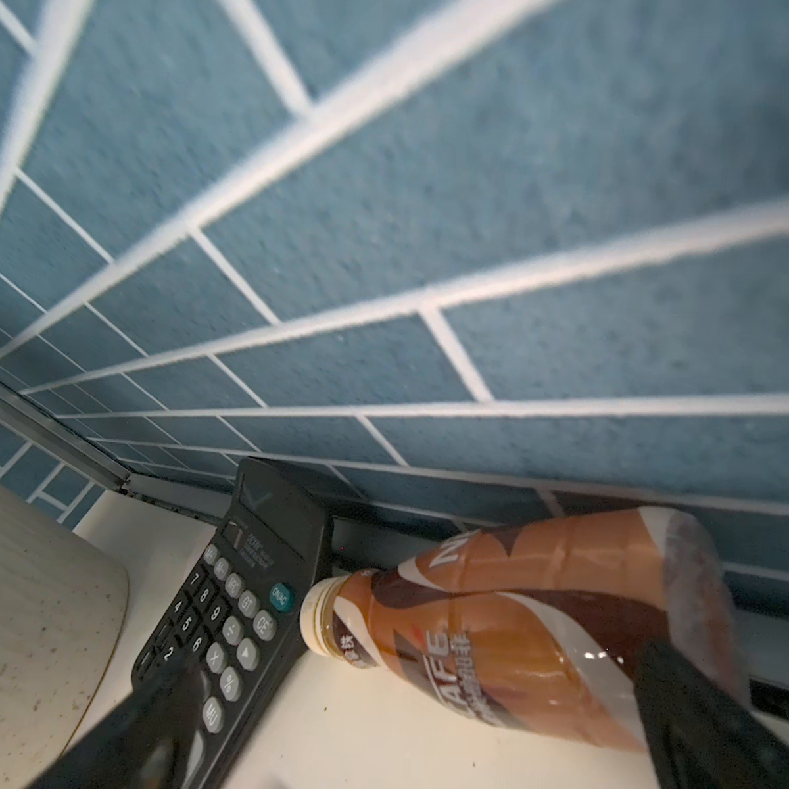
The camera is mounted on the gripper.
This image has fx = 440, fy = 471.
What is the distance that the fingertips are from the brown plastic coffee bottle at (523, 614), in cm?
3.8 cm

